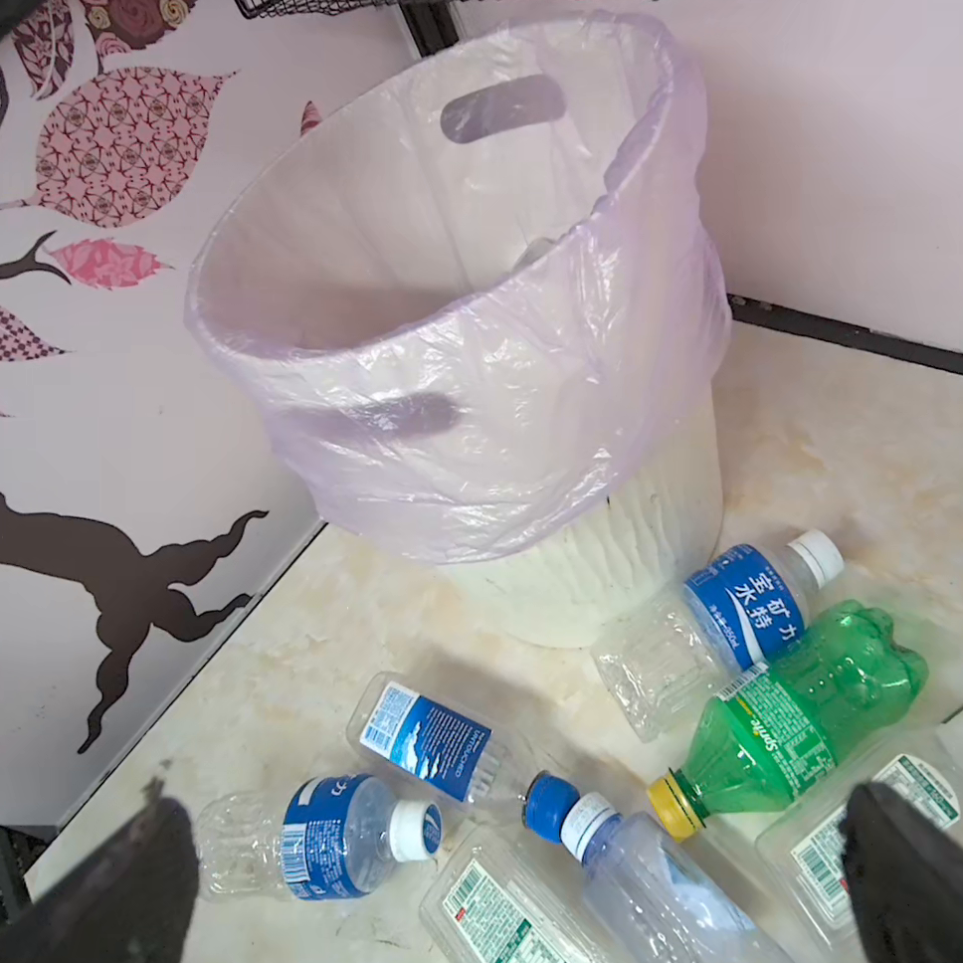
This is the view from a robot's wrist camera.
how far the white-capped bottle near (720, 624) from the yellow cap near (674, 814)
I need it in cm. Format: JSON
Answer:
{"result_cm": 10.0}
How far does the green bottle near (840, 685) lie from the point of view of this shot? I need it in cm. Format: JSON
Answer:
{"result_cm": 35.1}
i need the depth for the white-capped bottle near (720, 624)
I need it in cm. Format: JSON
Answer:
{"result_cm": 39.3}
